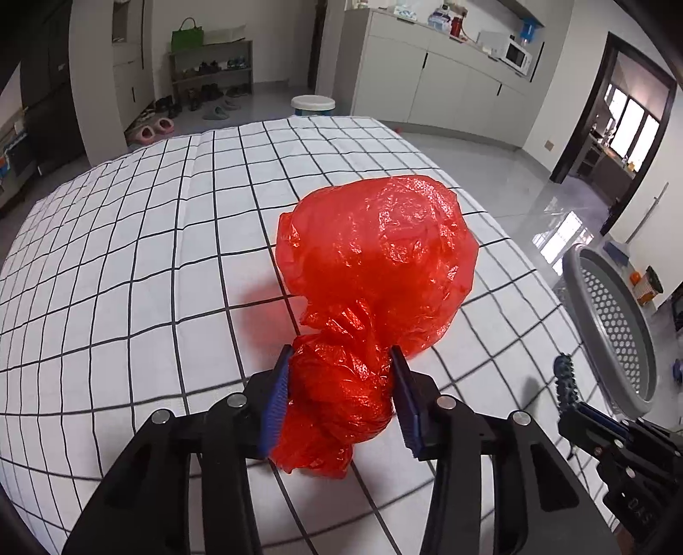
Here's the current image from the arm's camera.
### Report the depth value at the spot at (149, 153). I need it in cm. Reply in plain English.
From the viewpoint of this photo, the spot at (149, 153) is 26.7 centimetres away.

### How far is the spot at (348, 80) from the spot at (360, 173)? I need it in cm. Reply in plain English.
The actual distance between the spot at (348, 80) and the spot at (360, 173) is close to 142.9 centimetres.

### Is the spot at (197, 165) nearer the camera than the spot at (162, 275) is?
no

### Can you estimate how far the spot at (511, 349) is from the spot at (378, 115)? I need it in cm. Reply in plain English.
The distance of the spot at (378, 115) from the spot at (511, 349) is about 165.4 centimetres.

